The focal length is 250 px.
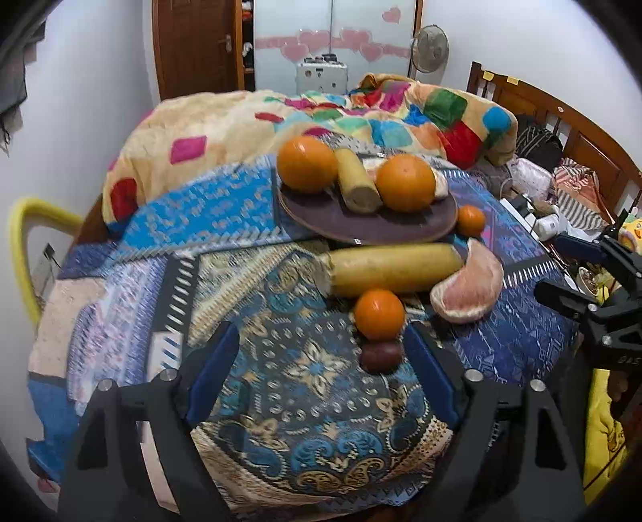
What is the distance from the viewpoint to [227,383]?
0.13m

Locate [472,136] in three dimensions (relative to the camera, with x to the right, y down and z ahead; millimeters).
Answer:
(421, -342, 535)

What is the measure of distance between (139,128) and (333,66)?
4.489ft

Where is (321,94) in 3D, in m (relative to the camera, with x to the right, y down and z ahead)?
(-0.003, -0.742, 0.935)

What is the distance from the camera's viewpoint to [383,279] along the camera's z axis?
16.1 centimetres

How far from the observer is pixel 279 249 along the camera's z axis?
0.22 meters

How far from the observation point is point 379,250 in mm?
169

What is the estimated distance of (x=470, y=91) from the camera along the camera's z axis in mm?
1175

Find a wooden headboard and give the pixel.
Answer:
(562, 116)

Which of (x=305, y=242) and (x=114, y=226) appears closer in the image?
(x=305, y=242)

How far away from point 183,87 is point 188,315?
2.71 m

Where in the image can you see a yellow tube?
(18, 249)

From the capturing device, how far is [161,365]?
5.27 inches

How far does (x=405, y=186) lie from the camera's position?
21.4 cm

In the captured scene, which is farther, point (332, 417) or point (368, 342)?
point (368, 342)

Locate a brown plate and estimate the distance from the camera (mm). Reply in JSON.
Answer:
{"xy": [349, 224], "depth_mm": 229}

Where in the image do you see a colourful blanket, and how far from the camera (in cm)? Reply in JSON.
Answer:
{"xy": [321, 116], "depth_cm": 63.3}

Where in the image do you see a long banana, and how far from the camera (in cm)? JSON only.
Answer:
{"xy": [395, 269], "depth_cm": 16.1}

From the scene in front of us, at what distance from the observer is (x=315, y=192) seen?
255 millimetres

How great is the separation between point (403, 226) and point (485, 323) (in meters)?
0.12

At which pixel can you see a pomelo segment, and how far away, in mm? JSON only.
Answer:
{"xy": [470, 288], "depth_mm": 147}

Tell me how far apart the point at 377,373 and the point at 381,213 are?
0.16 metres

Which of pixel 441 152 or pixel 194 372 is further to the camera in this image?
pixel 441 152
